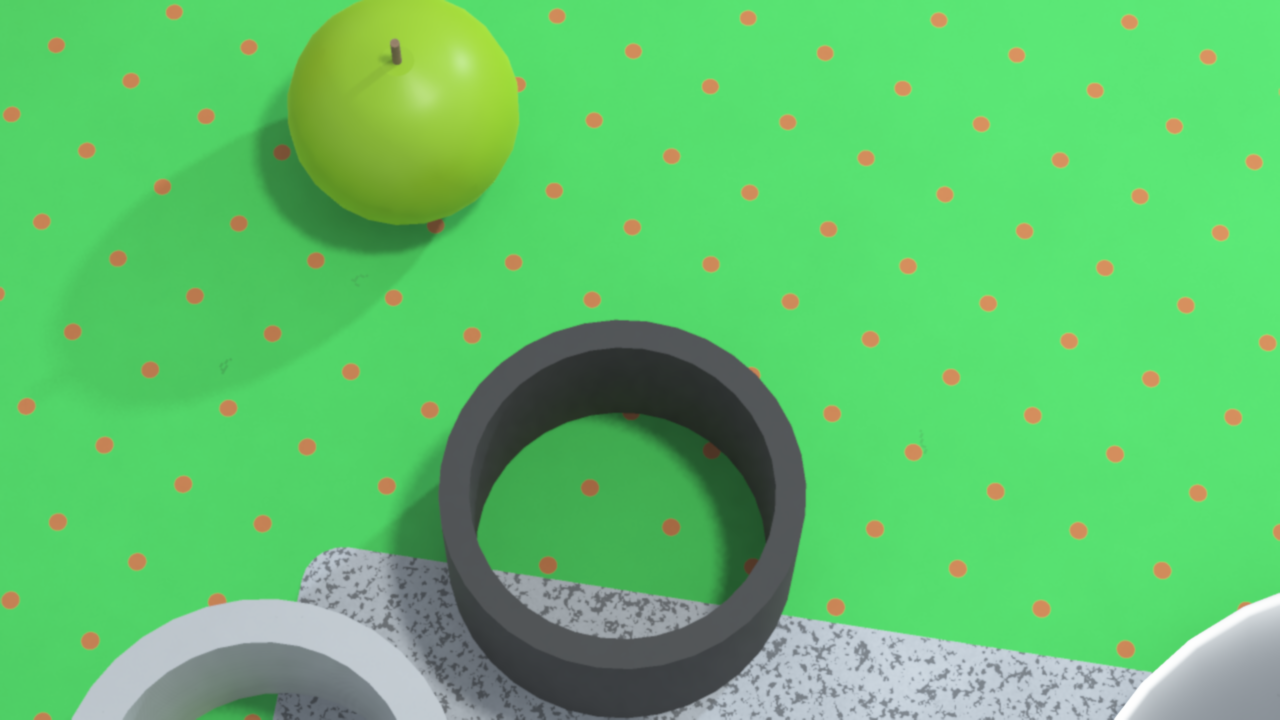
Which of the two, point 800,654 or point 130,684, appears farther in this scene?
point 800,654

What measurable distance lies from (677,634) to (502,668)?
0.06 m

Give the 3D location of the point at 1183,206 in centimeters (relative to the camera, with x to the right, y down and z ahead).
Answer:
(14.9, -4.2, 83.1)

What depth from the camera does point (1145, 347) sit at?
816 millimetres

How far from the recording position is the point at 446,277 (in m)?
0.82

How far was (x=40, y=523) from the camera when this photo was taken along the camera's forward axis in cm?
79.4

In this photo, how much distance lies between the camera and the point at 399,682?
28.76 inches

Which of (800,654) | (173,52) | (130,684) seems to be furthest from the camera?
(173,52)

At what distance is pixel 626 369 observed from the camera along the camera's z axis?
2.548ft

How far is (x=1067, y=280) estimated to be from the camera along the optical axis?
2.700ft

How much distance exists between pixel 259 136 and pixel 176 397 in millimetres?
79

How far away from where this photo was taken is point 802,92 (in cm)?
84.2

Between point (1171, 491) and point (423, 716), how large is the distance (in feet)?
0.70

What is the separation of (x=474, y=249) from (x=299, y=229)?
0.05 m

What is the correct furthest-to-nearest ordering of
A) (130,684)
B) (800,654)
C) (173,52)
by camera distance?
(173,52)
(800,654)
(130,684)

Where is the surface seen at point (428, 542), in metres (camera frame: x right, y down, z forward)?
(-0.055, 0.048, 0.794)

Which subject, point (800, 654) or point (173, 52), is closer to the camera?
point (800, 654)

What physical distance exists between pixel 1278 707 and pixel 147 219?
0.33 metres

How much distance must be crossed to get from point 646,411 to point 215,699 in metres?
0.14

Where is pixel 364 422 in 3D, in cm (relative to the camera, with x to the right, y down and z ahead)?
(-7.3, 1.7, 80.6)

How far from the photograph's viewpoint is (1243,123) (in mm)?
841

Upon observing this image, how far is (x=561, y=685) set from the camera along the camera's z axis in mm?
757
